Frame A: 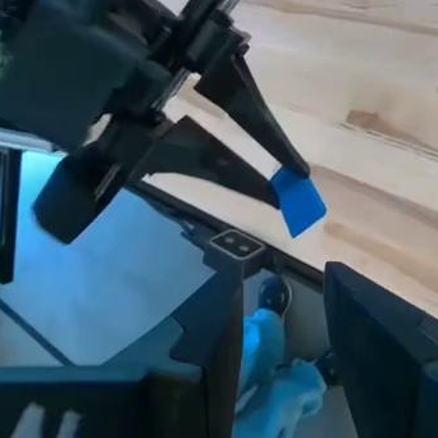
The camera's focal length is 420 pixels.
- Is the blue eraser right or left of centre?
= right
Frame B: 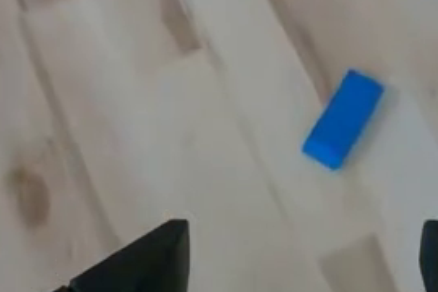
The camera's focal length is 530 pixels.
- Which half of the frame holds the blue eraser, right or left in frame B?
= right
